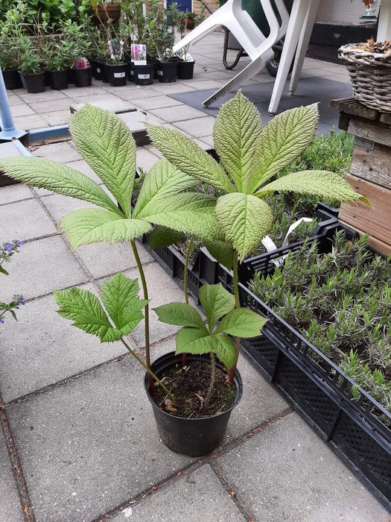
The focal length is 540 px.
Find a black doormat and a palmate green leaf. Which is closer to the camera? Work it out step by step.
Black doormat: at (287, 101), depth ≈ 294.5 cm
Palmate green leaf: at (106, 150), depth ≈ 73.0 cm
Compare the depths: 73.0 < 294.5
Closer to the camera: palmate green leaf
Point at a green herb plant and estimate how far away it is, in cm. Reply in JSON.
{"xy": [249, 174], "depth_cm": 73.3}
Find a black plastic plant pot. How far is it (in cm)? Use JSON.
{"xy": [190, 427], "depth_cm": 94.7}
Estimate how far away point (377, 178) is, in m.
1.29
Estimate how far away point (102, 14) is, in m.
3.56
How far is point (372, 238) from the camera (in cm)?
134.1
